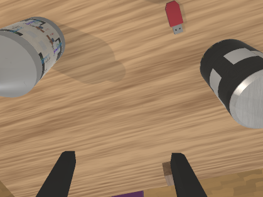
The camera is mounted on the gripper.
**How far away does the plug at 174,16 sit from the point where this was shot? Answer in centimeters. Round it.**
26

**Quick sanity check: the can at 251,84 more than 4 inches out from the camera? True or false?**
True.

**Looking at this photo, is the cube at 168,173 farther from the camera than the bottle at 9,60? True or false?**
True.

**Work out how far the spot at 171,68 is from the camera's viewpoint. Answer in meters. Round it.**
0.31

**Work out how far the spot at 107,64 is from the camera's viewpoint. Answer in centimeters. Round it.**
30

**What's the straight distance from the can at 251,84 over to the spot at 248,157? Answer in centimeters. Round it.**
27

